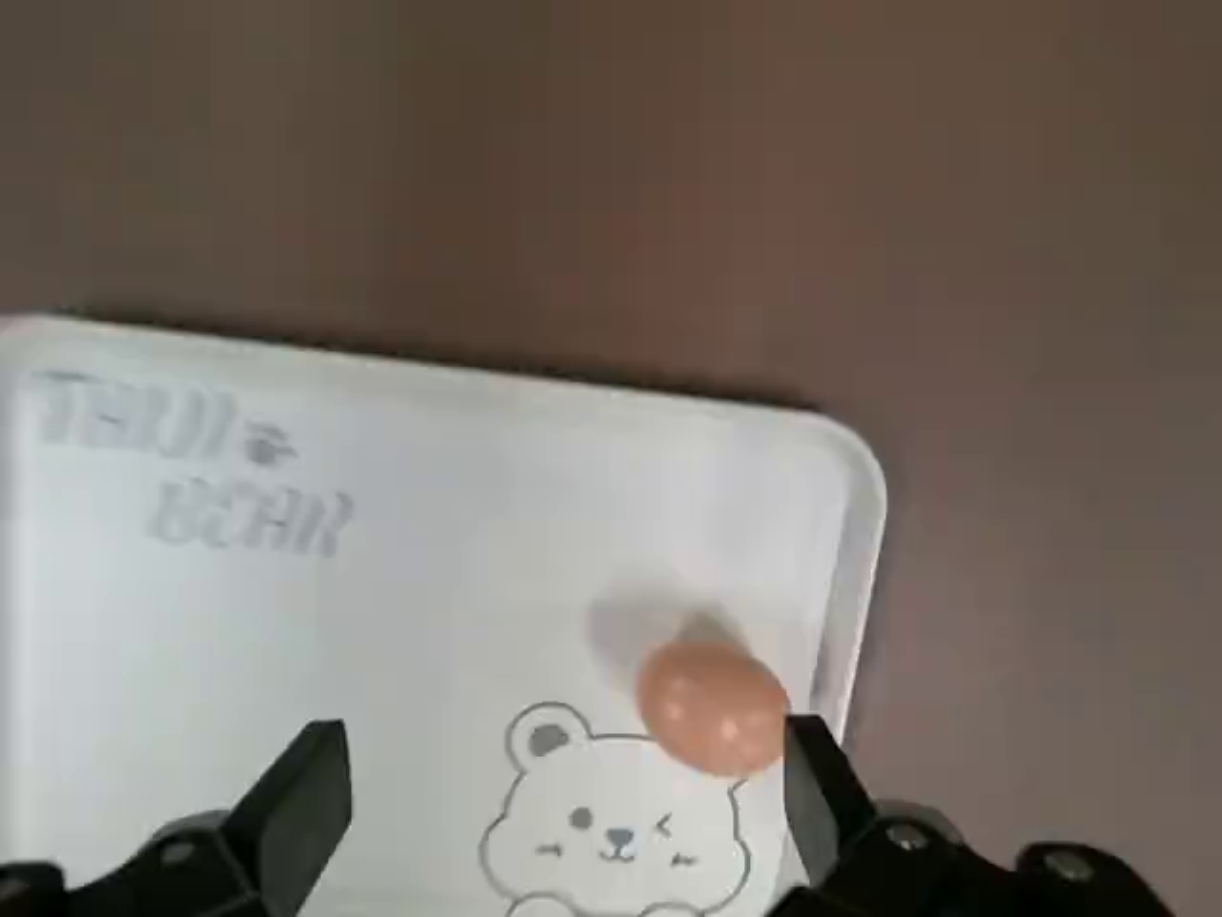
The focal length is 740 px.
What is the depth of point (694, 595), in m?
0.265
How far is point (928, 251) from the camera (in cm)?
25.1
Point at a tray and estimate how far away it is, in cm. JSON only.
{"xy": [264, 539], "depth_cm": 25.4}
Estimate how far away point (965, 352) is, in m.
0.257
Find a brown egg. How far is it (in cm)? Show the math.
Pixel: (711, 702)
Edges: (701, 771), (720, 642)
Apparent size = √((720 - 701)² + (771 - 642)²) = 130 px
Real size ≈ 4.4 cm
Depth = focal length · real size / apparent size = 740 · 4.4 / 130 = 25.0 cm
